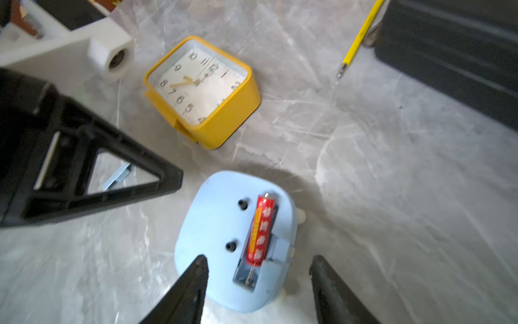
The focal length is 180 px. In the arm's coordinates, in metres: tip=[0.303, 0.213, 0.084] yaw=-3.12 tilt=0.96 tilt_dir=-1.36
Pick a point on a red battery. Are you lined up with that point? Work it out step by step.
Red battery: at (260, 229)
Where the gripper would land if lowered vertically: (272, 264)
Error right in the image ≈ -0.007 m
Error up in the image ≈ 0.020 m
Image right, in the arm's axes = (cos(yaw), sin(yaw)) = (cos(-3.12), sin(-3.12)) = (-1.000, -0.022)
Image up, in the arm's axes = (-sin(yaw), cos(yaw)) = (0.022, -1.000)
Move = error right × image right + error up × image up = -0.007 × (-1.000, -0.022) + 0.020 × (0.022, -1.000) = (0.007, -0.020) m
Target = tip + move = (0.303, 0.213) + (0.007, -0.020) = (0.310, 0.193) m
Distance to move = √(0.007² + (-0.020)²) = 0.021 m
Lined up (within 0.02 m)? 0.021 ≥ 0.02, so no
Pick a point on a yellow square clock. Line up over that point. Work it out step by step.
Yellow square clock: at (204, 92)
Where the gripper would land if lowered vertically: (272, 264)
Error right in the image ≈ -0.082 m
Error up in the image ≈ 0.176 m
Image right, in the arm's axes = (cos(yaw), sin(yaw)) = (cos(-3.12), sin(-3.12)) = (-1.000, -0.022)
Image up, in the arm's axes = (-sin(yaw), cos(yaw)) = (0.022, -1.000)
Move = error right × image right + error up × image up = -0.082 × (-1.000, -0.022) + 0.176 × (0.022, -1.000) = (0.086, -0.174) m
Target = tip + move = (0.303, 0.213) + (0.086, -0.174) = (0.389, 0.039) m
Distance to move = √(0.086² + (-0.174)²) = 0.194 m
Lined up to begin with (within 0.02 m)? 0.194 ≥ 0.02, so no
